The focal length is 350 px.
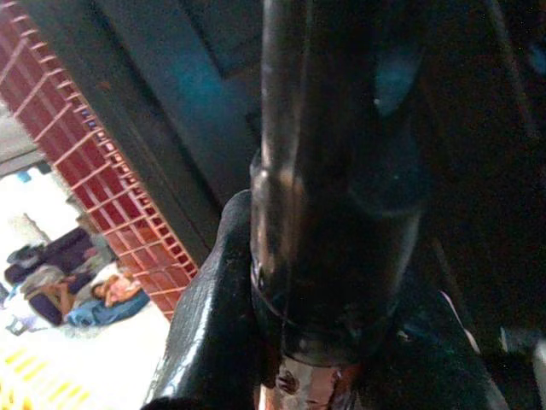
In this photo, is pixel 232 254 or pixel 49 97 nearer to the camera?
pixel 232 254

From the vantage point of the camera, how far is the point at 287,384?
0.221ft

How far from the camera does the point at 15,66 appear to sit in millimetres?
479

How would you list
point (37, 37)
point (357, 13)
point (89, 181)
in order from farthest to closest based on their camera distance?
point (89, 181) → point (37, 37) → point (357, 13)

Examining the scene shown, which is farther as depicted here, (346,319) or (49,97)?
(49,97)

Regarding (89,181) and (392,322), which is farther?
(89,181)

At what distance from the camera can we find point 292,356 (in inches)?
2.47

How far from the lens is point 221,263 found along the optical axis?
6.7cm

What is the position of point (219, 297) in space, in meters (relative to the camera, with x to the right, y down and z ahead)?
(-0.010, 0.017, 0.062)

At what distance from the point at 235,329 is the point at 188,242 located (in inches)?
20.13

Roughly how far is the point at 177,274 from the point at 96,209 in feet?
0.576

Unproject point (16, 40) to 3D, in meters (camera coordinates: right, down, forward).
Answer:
(-0.340, -0.213, 0.455)

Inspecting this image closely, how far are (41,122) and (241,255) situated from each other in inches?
22.92

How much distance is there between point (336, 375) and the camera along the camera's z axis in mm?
64

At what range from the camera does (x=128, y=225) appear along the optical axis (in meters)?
0.566

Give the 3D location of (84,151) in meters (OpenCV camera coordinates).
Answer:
(-0.286, -0.077, 0.517)

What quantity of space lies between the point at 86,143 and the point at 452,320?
55.2cm

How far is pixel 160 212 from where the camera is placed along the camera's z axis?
20.62 inches

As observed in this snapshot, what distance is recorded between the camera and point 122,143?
0.487 metres

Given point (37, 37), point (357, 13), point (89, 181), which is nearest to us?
point (357, 13)

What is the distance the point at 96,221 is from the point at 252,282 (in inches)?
24.24

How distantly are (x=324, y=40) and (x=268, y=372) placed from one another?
60 mm

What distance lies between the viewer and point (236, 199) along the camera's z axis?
86mm
